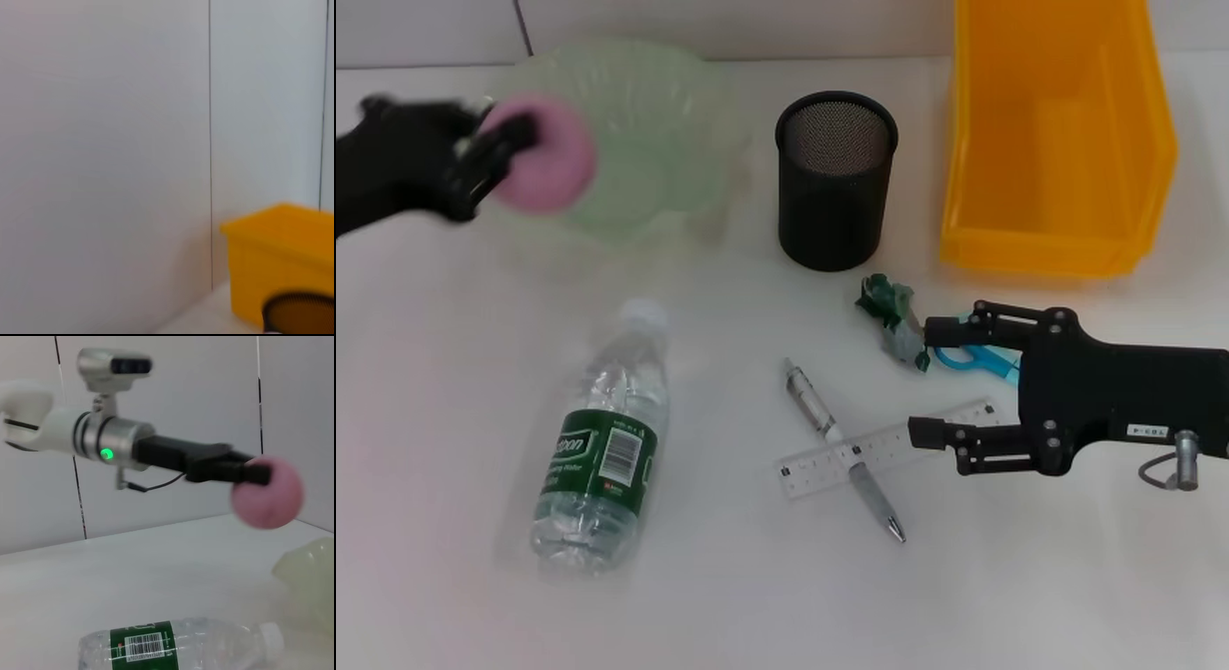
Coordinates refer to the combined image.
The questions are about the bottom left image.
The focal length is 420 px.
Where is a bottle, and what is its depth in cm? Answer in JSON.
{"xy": [184, 646], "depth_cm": 35.7}
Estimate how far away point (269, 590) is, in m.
0.551
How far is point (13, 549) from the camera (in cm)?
83.3
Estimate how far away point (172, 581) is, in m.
0.612
